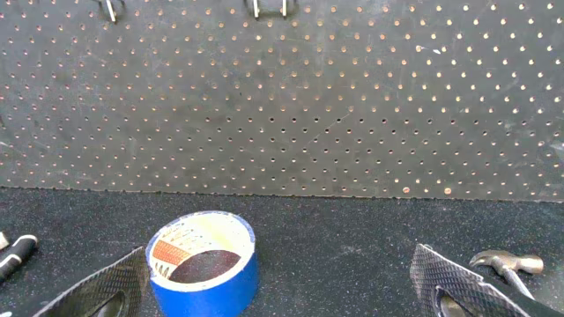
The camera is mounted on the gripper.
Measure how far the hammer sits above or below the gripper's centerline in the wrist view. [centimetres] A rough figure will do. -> down 13 centimetres
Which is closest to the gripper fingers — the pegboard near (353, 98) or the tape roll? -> the tape roll
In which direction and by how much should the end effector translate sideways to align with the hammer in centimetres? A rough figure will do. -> right 21 centimetres
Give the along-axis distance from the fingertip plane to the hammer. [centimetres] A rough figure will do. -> about 12 centimetres
